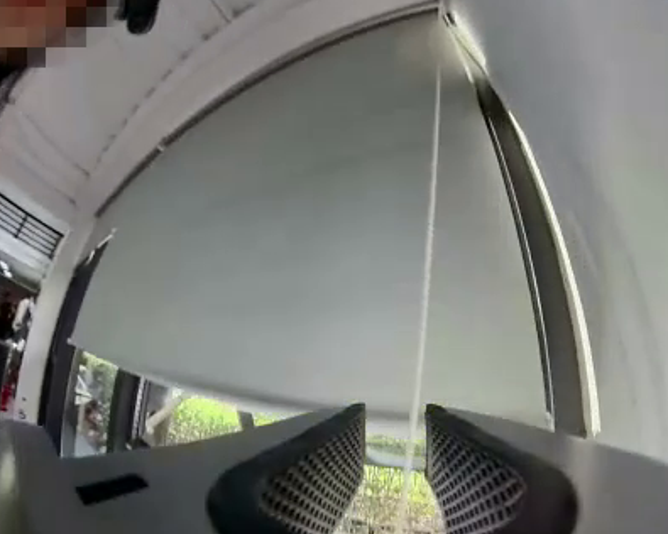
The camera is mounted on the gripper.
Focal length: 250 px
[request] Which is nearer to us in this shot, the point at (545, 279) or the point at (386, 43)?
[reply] The point at (545, 279)
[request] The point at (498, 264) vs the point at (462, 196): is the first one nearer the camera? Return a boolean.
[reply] True
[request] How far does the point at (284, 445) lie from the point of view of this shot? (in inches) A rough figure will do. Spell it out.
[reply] Three inches
